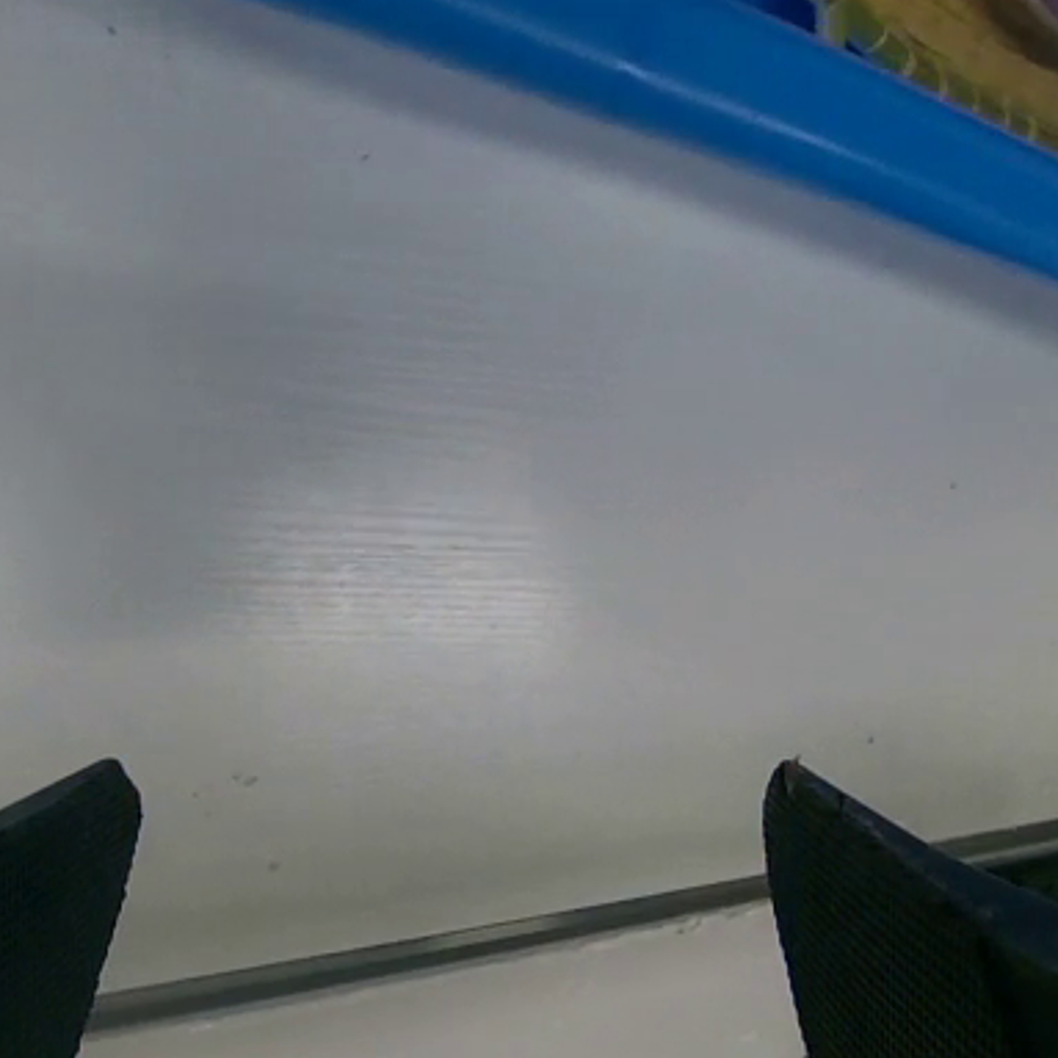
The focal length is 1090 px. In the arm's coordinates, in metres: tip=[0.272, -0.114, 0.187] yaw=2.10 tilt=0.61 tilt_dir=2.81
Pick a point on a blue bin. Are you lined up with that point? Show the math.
Blue bin: pixel (716, 64)
Where the gripper would land if lowered vertically: (153, 432)
Gap right in the picture ≈ 0.059 m
Gap up in the picture ≈ 0.086 m
Picture right, in the arm's axes = (cos(yaw), sin(yaw)) = (cos(2.10), sin(2.10)) = (-0.505, 0.863)
Picture up, in the arm's axes = (-sin(yaw), cos(yaw)) = (-0.863, -0.505)
Move = gap right × picture right + gap up × picture up = 0.059 × (-0.505, 0.863) + 0.086 × (-0.863, -0.505) = (-0.104, 0.007) m
Target = tip + move = (0.272, -0.114) + (-0.104, 0.007) = (0.168, -0.107) m
Distance to move = √((-0.104)² + 0.007²) = 0.104 m
Lined up (within 0.02 m)? 0.104 ≥ 0.02, so no
